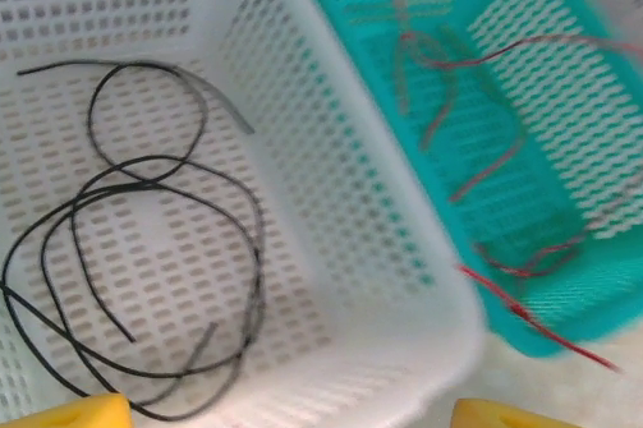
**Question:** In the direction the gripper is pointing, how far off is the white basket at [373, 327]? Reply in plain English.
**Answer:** Depth-wise, along the approach, the white basket at [373, 327] lies in front of the fingers by 202 millimetres.

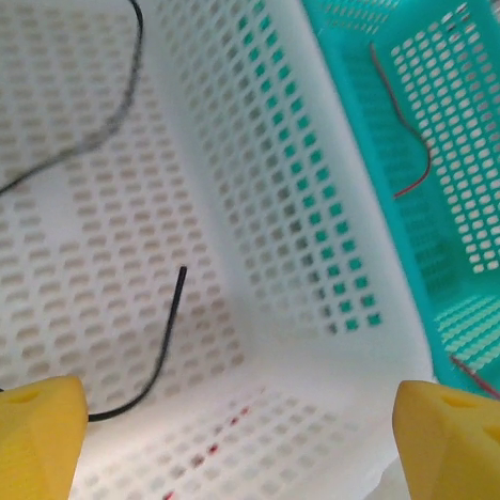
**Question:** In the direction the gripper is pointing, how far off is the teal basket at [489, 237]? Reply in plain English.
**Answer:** Depth-wise, along the approach, the teal basket at [489, 237] lies in front of the fingers by 304 millimetres.

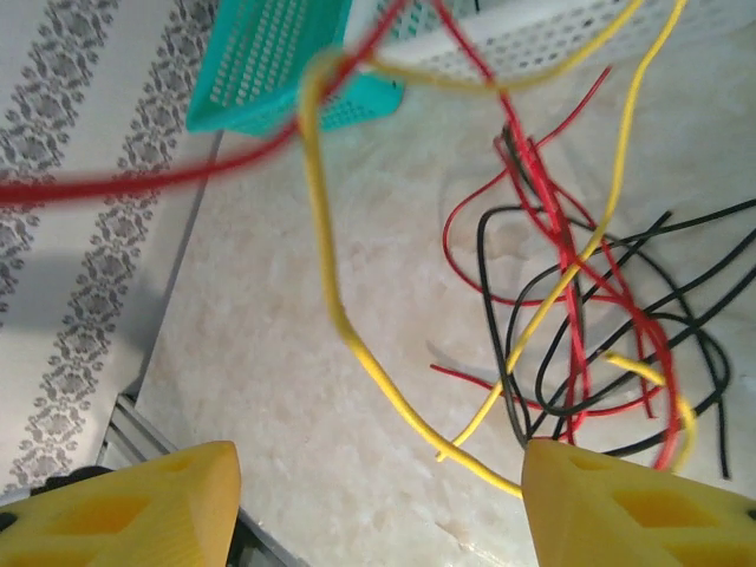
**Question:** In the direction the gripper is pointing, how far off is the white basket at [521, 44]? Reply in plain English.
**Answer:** Depth-wise, along the approach, the white basket at [521, 44] lies in front of the fingers by 234 millimetres.

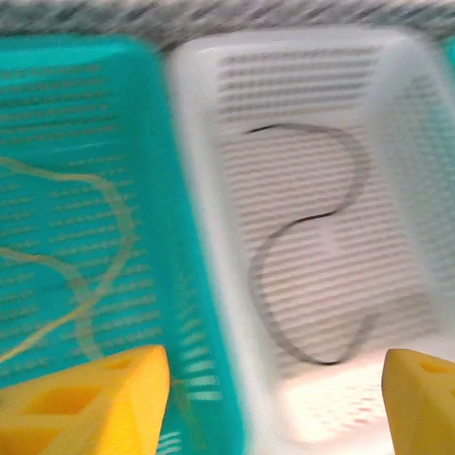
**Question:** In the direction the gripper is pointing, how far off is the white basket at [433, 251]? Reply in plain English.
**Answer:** Depth-wise, along the approach, the white basket at [433, 251] lies in front of the fingers by 273 millimetres.

